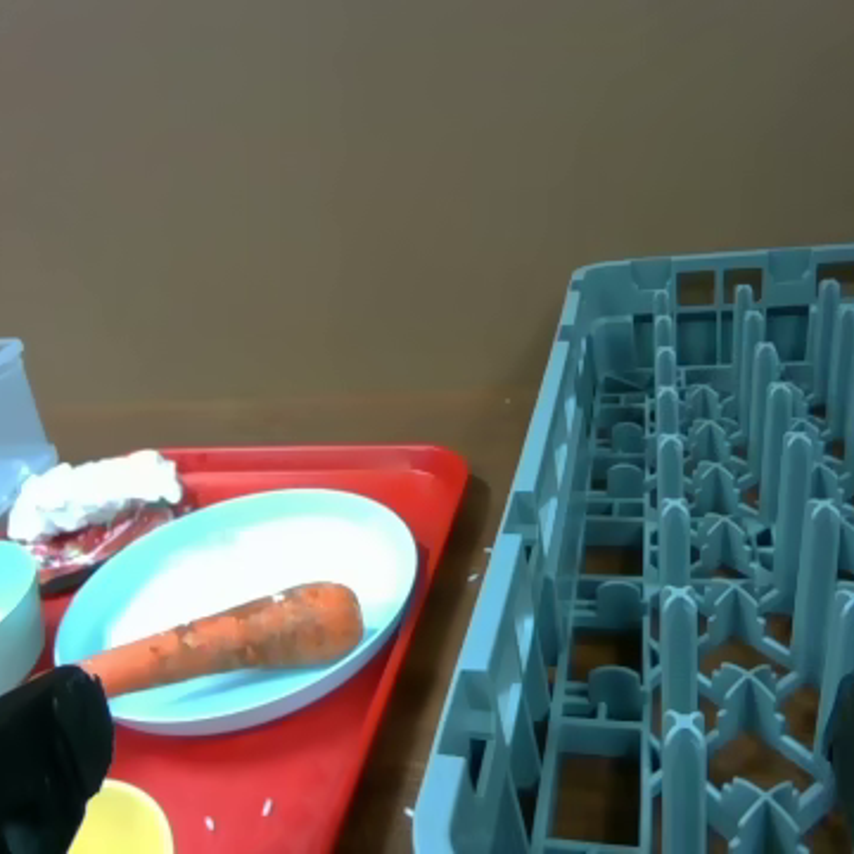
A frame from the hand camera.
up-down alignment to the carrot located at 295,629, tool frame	15 cm down
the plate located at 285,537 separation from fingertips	38 cm
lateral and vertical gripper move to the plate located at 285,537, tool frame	11 cm left, then 18 cm down
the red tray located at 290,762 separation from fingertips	25 cm
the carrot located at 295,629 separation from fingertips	26 cm
